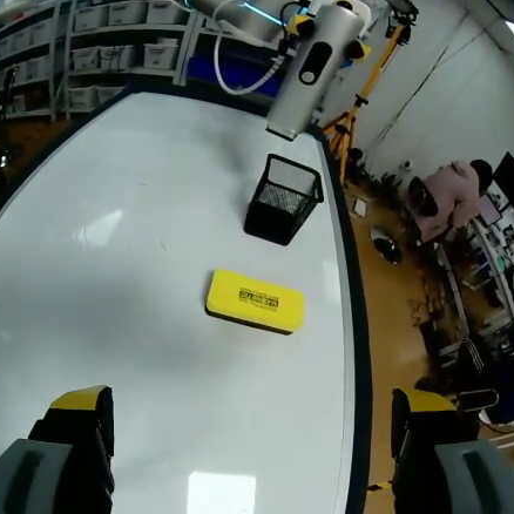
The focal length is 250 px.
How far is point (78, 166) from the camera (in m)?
0.32
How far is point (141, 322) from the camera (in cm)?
24.5
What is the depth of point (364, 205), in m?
2.03
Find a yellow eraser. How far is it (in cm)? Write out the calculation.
Location: (242, 299)
Edge pixels: (210, 290), (302, 316)
Span in the image = √((302 - 210)² + (316 - 290)²) = 96 px
Actual span ≈ 10.9 cm
Depth = focal length × actual span / span in the image = 250 × 10.9 / 96 = 28.4 cm
